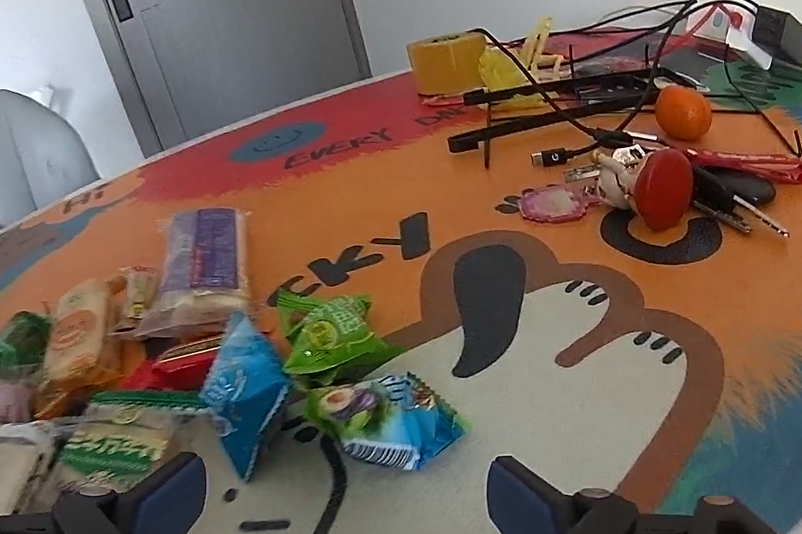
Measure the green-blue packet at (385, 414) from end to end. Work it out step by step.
Real size ≈ 3.6 cm
Opposite edges: (358, 383), (427, 463)
Size in pixels = sqrt((427 - 358)^2 + (463 - 383)^2) = 106 px
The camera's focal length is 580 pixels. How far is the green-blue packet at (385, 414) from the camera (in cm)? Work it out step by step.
Distance from the camera = focal length * real size / size in pixels = 580 * 3.6 / 106 = 19.7 cm
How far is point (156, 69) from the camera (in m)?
1.783
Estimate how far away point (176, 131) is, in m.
1.921
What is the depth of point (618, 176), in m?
0.274
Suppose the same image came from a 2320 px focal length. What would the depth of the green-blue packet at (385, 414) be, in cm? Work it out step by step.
Distance from the camera = focal length * real size / size in pixels = 2320 * 3.6 / 106 = 78.8 cm
